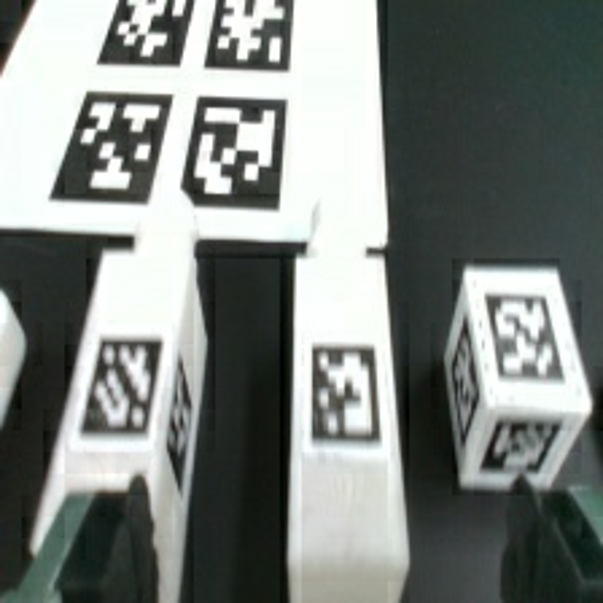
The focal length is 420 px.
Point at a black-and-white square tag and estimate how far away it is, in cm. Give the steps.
Position in the image: (235, 152)
Edges: (188, 149), (280, 156)
Apparent size = √((280 - 188)² + (156 - 149)²) = 92 px
Physical size ≈ 4.6 cm
Depth = focal length · physical size / apparent size = 420 · 4.6 / 92 = 21.0 cm
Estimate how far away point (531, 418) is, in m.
0.125
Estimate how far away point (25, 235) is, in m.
0.193
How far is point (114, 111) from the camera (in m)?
0.226
